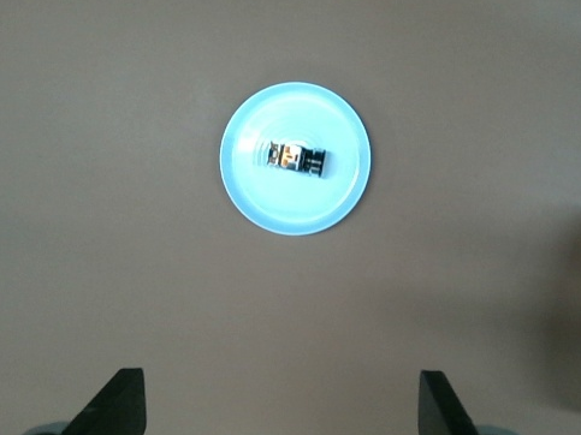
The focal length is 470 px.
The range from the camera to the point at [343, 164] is 57.3 cm.
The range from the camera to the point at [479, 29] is 54.4 cm.
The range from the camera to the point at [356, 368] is 59.7 cm.
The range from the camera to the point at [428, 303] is 57.8 cm.
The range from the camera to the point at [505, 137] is 54.9 cm.
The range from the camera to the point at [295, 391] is 61.1 cm.
